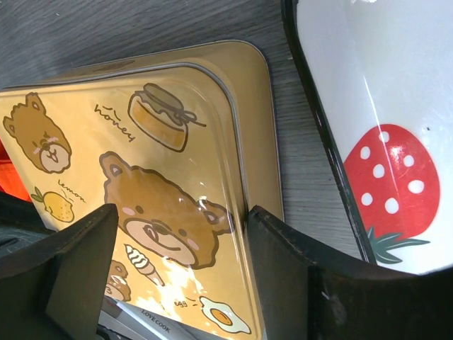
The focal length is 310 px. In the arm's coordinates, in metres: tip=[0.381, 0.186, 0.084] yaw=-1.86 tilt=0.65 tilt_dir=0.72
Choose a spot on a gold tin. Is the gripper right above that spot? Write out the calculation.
Gold tin: at (140, 134)
Spot straight below the gripper: (185, 205)
Gap right in the picture ≈ -0.024 m
Gap up in the picture ≈ 0.034 m
Picture right, in the arm's axes = (cos(yaw), sin(yaw)) = (cos(-1.86), sin(-1.86)) = (-0.285, -0.958)
Picture up, in the arm's axes = (-sin(yaw), cos(yaw)) = (0.958, -0.285)
Move = gap right × picture right + gap up × picture up = -0.024 × (-0.285, -0.958) + 0.034 × (0.958, -0.285) = (0.039, 0.013) m
Target = tip + move = (0.381, 0.186) + (0.039, 0.013) = (0.420, 0.199) m
Length of the move = √(0.039² + 0.013²) = 0.041 m
Lined up (within 0.02 m)? 0.041 ≥ 0.02, so no
